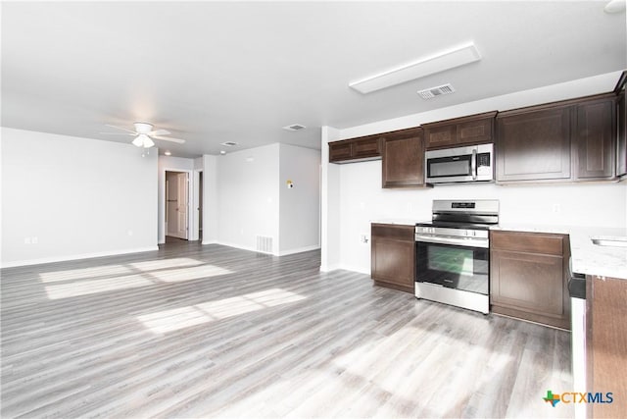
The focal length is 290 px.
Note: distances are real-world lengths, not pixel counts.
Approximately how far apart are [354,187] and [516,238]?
265cm

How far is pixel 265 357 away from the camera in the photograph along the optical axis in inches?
90.7

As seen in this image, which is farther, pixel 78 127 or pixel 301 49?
pixel 78 127

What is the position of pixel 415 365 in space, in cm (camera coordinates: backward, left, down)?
(-221, -77, 118)

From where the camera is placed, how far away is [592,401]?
125 cm

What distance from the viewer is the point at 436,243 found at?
3.54 meters

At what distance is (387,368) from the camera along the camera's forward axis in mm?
2162

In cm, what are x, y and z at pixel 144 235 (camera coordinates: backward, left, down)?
(-712, 411, 64)

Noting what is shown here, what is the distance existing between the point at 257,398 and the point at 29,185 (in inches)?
258

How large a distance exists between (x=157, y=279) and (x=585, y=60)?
5851 millimetres

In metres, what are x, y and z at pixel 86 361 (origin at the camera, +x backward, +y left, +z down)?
(-2.25, 1.75, 1.17)

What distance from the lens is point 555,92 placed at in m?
3.22

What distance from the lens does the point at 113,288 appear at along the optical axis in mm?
4121

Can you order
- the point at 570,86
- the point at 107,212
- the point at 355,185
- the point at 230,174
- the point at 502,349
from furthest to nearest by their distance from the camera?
the point at 230,174, the point at 107,212, the point at 355,185, the point at 570,86, the point at 502,349

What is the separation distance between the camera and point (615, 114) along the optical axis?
264 cm

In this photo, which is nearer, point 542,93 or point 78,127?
point 542,93

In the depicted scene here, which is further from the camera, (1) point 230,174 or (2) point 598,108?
(1) point 230,174

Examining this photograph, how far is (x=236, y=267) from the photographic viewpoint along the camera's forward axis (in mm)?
5457

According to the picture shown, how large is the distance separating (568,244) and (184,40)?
3780mm

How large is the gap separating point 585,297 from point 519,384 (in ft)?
3.56

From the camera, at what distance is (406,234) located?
3.87m

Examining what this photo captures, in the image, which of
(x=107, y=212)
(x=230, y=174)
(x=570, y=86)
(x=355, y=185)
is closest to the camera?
(x=570, y=86)

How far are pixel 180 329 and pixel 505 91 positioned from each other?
4.39 metres
